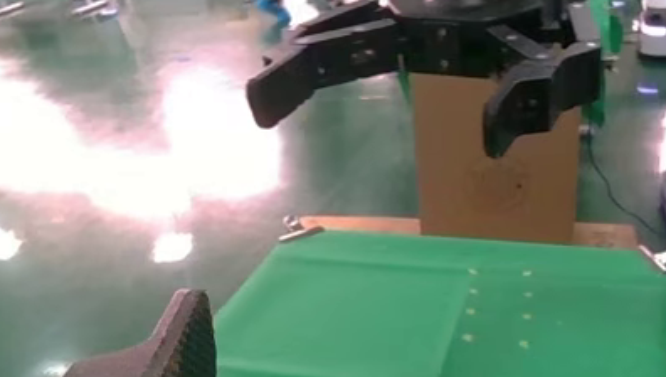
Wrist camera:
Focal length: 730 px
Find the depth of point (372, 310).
I'd say 997 millimeters.
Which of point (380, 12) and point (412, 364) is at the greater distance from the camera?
Farther: point (412, 364)
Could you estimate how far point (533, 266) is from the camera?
I'd estimate 1073 millimeters.
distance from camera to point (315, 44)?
I'd estimate 344 millimeters.
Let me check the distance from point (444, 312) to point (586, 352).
Best guess: 196 millimeters.
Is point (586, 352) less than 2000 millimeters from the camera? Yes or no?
Yes.
